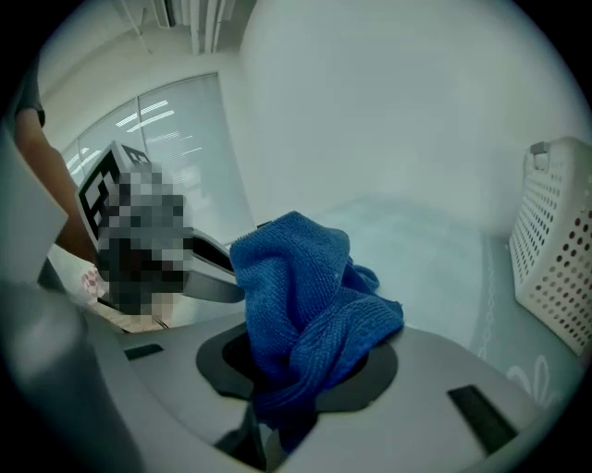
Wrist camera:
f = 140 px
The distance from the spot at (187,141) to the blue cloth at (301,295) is one thousand eight hundred twenty-four millimetres.
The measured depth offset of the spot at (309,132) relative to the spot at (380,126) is two hundred ninety-four millimetres.
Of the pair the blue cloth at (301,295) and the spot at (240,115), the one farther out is the spot at (240,115).
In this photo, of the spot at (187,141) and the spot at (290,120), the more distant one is the spot at (187,141).
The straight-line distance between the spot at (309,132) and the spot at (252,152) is one thousand thirty-one millimetres.
